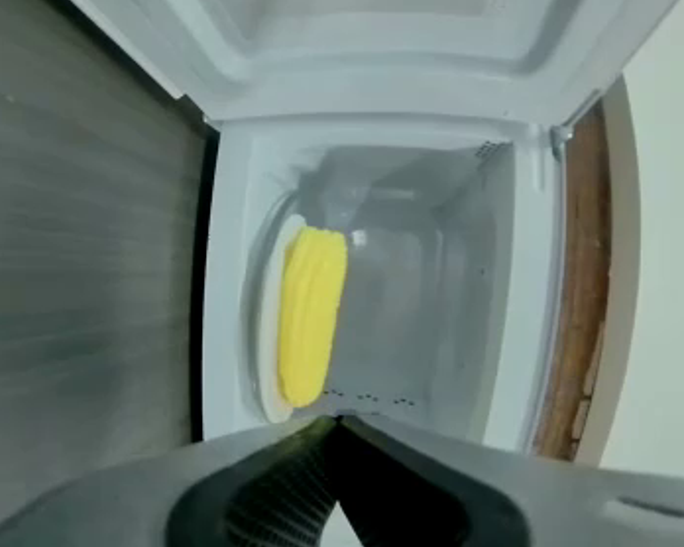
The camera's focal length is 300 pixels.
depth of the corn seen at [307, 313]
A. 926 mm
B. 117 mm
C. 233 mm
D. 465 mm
C
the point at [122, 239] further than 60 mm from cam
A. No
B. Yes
B
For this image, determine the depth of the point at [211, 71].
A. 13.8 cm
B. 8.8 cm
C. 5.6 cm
A
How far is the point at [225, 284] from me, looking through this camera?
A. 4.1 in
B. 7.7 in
B
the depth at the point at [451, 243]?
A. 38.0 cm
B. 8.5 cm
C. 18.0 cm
A
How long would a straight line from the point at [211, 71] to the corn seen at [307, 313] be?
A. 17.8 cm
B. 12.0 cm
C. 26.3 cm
A
